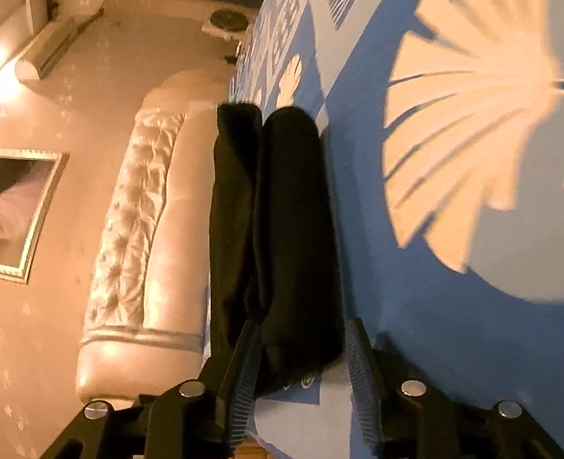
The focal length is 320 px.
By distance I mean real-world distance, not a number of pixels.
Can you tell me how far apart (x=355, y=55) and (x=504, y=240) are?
163mm

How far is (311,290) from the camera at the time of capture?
0.505 ft

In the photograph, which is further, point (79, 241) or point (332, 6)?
point (79, 241)

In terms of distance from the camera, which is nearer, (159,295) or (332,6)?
(332,6)

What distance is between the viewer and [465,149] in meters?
0.09

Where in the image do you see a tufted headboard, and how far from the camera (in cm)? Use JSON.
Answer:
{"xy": [135, 232], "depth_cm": 138.2}

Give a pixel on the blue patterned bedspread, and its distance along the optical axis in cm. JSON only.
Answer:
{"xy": [540, 337], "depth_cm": 5.4}

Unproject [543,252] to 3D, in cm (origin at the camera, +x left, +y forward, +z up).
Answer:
(-6.0, 5.7, -0.4)

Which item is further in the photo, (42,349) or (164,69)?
(164,69)

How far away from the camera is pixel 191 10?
2542 mm

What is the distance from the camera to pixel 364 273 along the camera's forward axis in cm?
14.4

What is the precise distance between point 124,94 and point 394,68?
8.006 feet

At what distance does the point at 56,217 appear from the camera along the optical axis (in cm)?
155.8

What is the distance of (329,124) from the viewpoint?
0.21 metres

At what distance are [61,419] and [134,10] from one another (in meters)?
3.44

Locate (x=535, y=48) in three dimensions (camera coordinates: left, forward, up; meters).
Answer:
(-0.068, 0.058, 0.051)

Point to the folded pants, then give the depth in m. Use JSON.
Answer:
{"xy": [288, 242], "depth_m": 0.166}

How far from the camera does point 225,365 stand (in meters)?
0.09

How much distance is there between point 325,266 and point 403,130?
0.08 metres

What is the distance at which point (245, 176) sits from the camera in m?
0.19
